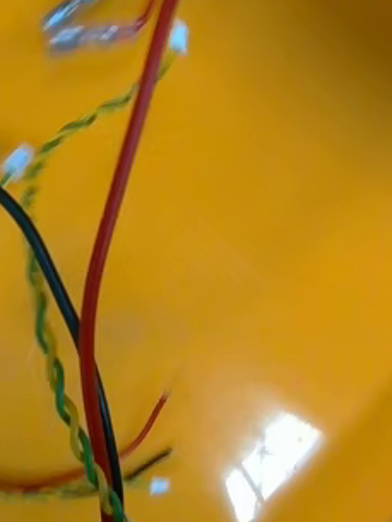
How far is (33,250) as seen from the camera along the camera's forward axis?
197mm

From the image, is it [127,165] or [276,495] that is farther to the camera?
[276,495]

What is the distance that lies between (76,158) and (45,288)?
42mm

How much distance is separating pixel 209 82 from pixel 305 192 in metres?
0.04

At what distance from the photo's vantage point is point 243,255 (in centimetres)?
20.9

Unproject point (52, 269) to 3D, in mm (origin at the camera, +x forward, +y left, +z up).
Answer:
(199, 43, -3)

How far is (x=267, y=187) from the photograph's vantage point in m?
0.20

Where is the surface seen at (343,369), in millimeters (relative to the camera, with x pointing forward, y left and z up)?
(231, -47, -35)

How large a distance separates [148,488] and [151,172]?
0.11m

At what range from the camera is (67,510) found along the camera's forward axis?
0.778ft

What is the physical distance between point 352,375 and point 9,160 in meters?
0.13

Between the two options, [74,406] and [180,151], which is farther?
[74,406]

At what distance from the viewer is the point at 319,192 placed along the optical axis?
20.5 cm

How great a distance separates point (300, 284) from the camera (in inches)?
8.51

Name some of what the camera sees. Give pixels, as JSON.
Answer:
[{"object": "cable bin", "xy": [372, 183]}]

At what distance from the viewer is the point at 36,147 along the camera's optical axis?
18.6 centimetres

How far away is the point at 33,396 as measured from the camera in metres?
0.22

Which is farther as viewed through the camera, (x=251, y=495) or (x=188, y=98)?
(x=251, y=495)
